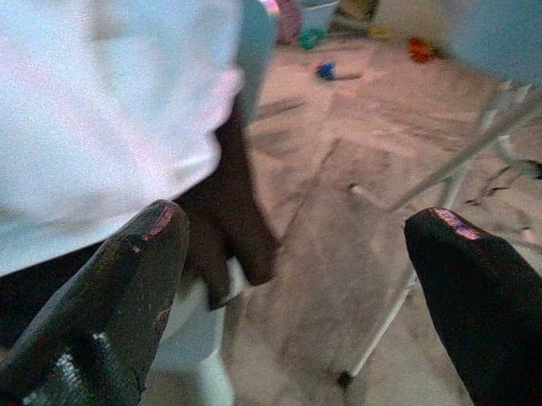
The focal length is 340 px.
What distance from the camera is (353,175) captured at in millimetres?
1131

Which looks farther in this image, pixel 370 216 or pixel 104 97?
pixel 370 216

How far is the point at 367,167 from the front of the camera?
117.2 centimetres

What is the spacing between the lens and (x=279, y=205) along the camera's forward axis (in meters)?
1.001

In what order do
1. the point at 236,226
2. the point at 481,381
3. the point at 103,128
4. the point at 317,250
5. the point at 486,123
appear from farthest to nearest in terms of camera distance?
the point at 317,250, the point at 486,123, the point at 236,226, the point at 103,128, the point at 481,381

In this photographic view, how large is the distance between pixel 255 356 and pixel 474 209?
2.691 ft

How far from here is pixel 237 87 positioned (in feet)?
0.858

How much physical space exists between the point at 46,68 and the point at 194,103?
93mm

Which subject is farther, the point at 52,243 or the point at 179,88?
the point at 179,88

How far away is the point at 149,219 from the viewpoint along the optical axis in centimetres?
8.2

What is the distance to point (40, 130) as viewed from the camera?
0.110 m

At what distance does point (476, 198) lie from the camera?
112.2 centimetres

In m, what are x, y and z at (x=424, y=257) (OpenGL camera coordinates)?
(0.040, -0.015, -0.091)

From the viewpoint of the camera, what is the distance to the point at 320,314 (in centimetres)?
81.6

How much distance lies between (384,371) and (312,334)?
0.560 feet

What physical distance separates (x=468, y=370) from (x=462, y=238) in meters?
0.028

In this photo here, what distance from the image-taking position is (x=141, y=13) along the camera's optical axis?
0.581 ft

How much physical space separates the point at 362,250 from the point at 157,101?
839 mm

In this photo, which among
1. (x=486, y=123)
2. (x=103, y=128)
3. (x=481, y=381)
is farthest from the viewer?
(x=486, y=123)

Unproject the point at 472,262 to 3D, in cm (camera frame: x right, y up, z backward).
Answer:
(4.1, -1.3, -7.0)

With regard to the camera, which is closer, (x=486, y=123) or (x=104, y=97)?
(x=104, y=97)

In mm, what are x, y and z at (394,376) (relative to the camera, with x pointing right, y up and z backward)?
(263, -380, -736)

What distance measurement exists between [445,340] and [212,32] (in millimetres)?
221
